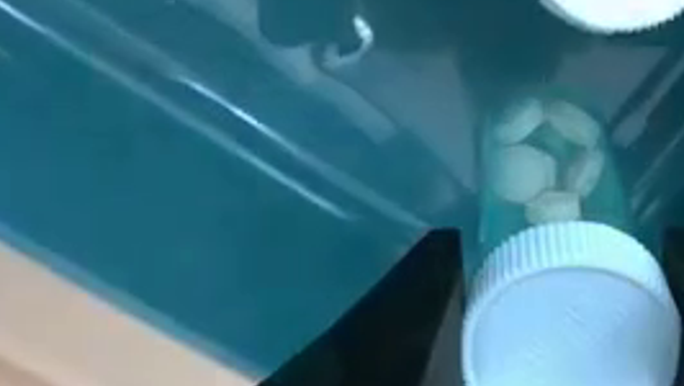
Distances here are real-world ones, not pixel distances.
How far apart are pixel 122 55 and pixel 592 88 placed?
9.7cm

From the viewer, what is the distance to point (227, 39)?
6.93 inches

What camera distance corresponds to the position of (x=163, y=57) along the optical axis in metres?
0.179

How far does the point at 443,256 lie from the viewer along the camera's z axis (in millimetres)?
97

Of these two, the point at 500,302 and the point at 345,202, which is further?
the point at 345,202

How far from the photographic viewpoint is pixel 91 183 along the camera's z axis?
16.1 cm

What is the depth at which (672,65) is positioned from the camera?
0.161 metres

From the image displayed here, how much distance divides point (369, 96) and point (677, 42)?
6.5 centimetres

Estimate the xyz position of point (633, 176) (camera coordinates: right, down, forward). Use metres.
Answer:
(0.062, -0.003, 0.171)

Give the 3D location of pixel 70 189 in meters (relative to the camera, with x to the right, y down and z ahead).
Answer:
(-0.046, -0.001, 0.158)

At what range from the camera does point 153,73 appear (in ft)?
0.592

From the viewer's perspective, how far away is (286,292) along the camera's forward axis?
6.57 inches

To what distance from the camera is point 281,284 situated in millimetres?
168

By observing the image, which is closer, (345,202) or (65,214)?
(65,214)

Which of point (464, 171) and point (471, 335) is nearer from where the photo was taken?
point (471, 335)

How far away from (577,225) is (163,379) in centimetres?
14.2

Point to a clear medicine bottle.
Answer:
(554, 189)
